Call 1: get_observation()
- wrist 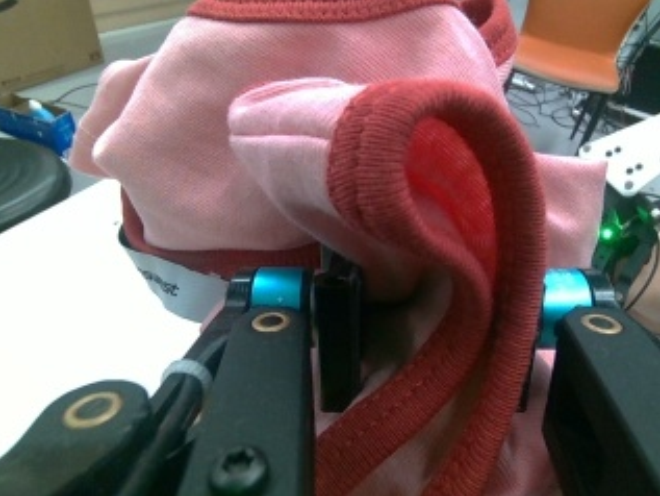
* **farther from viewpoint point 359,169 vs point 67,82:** Point 67,82
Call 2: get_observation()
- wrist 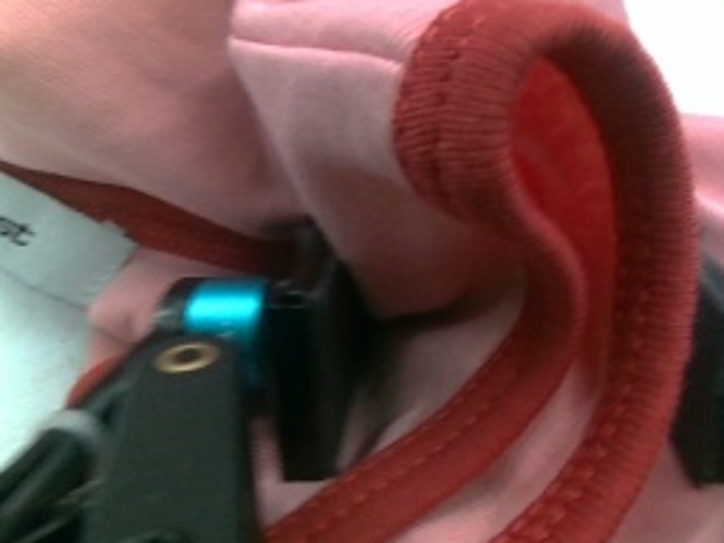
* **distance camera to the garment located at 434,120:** 5.3 centimeters
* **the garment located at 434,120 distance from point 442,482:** 4.4 centimeters
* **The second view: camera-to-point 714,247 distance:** 9.1 centimeters
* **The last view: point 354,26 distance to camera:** 6.1 centimeters
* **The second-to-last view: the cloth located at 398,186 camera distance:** 6.7 centimeters
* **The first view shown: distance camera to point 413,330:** 9.4 centimeters
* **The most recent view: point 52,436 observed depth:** 6.8 centimeters
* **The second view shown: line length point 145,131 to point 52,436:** 3.9 centimeters
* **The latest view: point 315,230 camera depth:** 9.1 centimeters
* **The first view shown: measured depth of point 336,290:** 8.8 centimeters
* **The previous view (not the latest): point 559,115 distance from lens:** 236.0 centimeters
